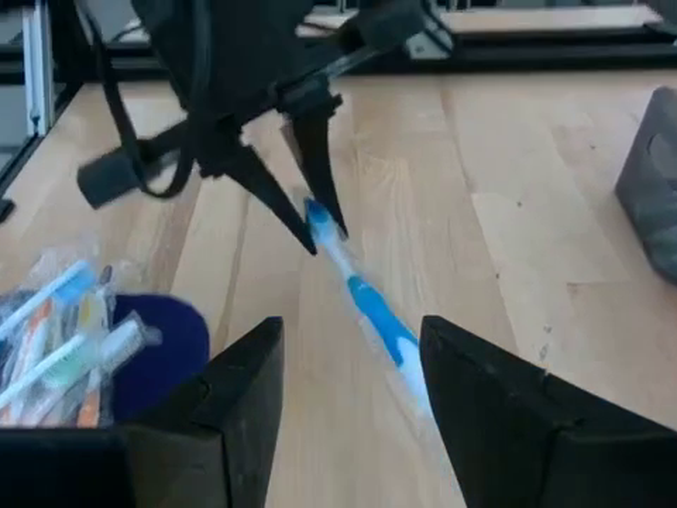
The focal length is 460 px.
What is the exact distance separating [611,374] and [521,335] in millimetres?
54

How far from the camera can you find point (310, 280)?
33.1 cm

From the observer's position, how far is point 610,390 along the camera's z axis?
27.8 cm

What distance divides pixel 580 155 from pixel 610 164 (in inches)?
0.98

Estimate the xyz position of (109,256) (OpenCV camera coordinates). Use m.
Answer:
(-0.180, 0.002, 0.344)

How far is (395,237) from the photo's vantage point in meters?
0.361

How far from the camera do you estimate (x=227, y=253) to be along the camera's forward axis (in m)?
0.348

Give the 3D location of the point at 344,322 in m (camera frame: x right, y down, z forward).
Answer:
(0.004, 0.046, 0.307)

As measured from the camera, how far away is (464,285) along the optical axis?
1.079 ft

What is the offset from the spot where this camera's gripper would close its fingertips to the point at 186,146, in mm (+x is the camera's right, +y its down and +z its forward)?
(-75, -70, 103)

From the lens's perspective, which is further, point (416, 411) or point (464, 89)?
point (464, 89)

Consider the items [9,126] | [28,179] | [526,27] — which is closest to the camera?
[28,179]

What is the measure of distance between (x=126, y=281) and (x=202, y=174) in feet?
0.519

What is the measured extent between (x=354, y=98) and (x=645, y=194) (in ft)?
0.944

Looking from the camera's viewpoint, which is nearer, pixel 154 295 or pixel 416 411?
pixel 416 411

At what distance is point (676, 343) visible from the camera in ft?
0.983

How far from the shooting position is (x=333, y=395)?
272 mm

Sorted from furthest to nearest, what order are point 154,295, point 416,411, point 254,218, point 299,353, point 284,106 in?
point 254,218
point 154,295
point 299,353
point 416,411
point 284,106

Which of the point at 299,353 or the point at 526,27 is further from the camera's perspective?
the point at 526,27

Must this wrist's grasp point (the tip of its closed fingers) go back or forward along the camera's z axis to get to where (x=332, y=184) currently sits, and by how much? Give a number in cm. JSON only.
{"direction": "forward", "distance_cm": 13.0}

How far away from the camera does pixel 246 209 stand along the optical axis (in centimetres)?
38.1

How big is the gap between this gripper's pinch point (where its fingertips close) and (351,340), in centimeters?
19.1

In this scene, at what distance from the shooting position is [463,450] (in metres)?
0.085

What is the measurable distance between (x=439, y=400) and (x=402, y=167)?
345 millimetres

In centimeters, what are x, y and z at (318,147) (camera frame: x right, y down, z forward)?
(-1.1, -5.3, 22.8)

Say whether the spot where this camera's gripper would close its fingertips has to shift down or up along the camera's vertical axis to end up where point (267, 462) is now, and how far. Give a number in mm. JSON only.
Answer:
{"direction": "down", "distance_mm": 20}

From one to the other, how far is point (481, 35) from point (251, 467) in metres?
0.602
